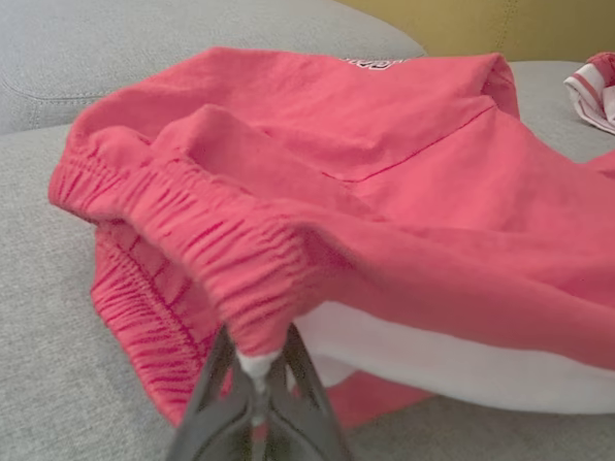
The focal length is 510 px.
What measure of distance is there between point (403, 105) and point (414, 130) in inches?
0.65

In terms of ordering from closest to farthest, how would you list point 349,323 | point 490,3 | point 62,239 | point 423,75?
point 349,323 → point 62,239 → point 423,75 → point 490,3

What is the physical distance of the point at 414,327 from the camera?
118 millimetres

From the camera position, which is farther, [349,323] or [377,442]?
[377,442]

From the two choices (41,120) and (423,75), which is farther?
(41,120)

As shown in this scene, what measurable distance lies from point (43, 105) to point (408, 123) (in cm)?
37.1

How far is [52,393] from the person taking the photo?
0.14 m

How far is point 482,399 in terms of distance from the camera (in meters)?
0.13

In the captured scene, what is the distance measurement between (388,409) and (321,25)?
61.5 cm

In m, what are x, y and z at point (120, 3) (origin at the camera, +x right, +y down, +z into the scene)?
(-0.231, -0.279, 0.633)

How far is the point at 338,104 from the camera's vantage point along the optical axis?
0.26m

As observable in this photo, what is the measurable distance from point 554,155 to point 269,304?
21.1 cm

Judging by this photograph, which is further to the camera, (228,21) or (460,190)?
(228,21)

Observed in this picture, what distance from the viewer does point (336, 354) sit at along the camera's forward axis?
114 mm

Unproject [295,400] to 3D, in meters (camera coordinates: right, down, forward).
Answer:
(-0.002, 0.027, 0.079)

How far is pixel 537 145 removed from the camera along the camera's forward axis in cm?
25.0

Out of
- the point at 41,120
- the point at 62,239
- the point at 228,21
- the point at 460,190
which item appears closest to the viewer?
the point at 62,239

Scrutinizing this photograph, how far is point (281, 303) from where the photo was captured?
0.09 metres

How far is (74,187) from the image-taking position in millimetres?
156

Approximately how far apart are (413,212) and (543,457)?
0.330ft

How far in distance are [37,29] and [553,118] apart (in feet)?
1.74

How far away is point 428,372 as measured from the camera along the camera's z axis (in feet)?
0.41

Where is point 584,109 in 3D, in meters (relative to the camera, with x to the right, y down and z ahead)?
(0.185, -0.080, 0.368)
